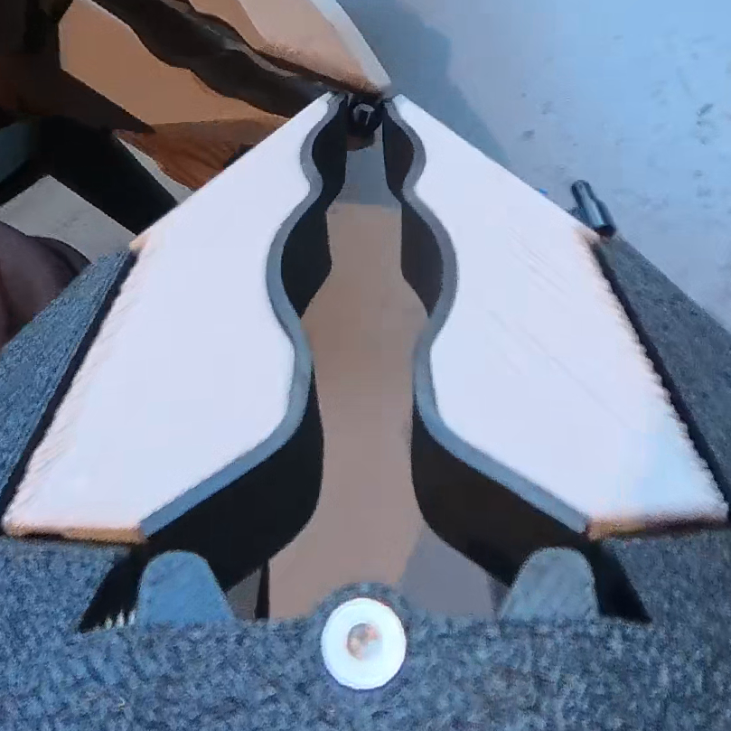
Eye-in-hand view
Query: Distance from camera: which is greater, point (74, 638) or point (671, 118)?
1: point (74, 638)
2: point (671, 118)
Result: 2
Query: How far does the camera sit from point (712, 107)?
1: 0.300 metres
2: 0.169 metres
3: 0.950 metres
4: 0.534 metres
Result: 2
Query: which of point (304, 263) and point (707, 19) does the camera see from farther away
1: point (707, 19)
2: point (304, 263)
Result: 1
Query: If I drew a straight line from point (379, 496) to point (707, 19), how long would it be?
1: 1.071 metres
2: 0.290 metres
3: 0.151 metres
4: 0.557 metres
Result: 3
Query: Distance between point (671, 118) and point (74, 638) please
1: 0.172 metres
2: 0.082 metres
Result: 1
